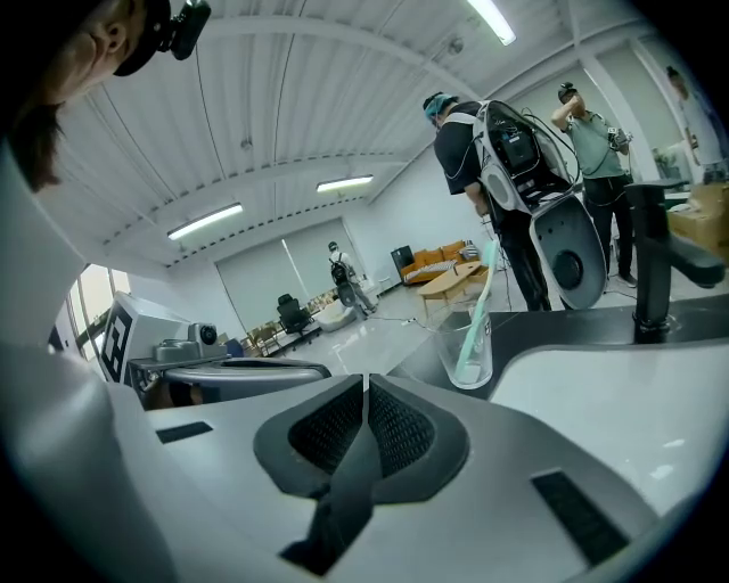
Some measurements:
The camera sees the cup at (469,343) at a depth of 18.4 centimeters.
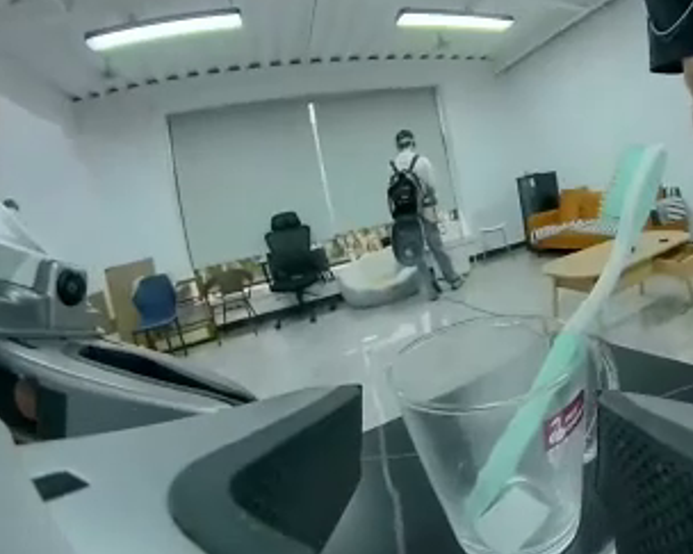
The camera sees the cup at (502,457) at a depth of 11.0 centimeters.
